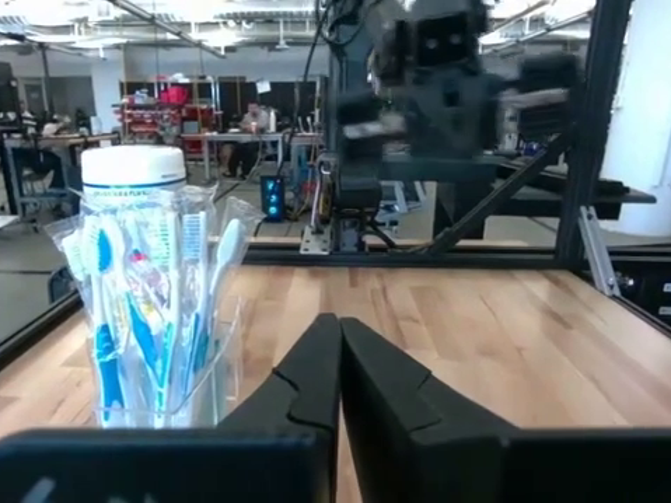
> The surface at (380, 353) is how far from the camera (centimetres)? Leave out the unit.
8.4
> Estimate depth: the surface at (478, 296). Use centimetres. Leave out the unit.
67.1
> The surface at (517, 348) — depth (centimetres)? Leave out the unit.
53.1
> If you stretched a string from the surface at (420, 416) straight to the surface at (381, 297), how long would it be (centimetres)? Leave out the unit.
59.8
> What's the depth of the surface at (153, 322) in this frame (centimetres)? Leave out the unit.
27.7
> Is it the surface at (381, 297) or the surface at (420, 416) that's farther from the camera?
surface at (381, 297)
> i need the depth for the surface at (322, 264)
Use centimetres. Leave out the unit.
77.4
> distance the surface at (517, 348) and the surface at (380, 353)
Use centimetres. Leave out the unit.
49.6
